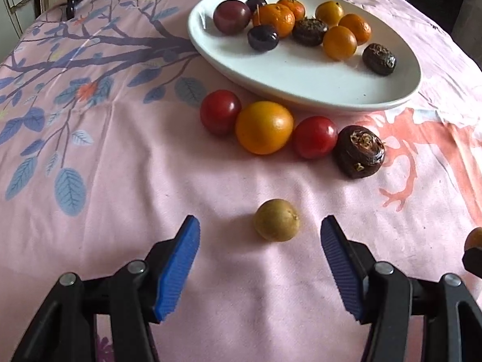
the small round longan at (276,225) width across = 2.5 cm.
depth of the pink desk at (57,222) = 12.4 cm.
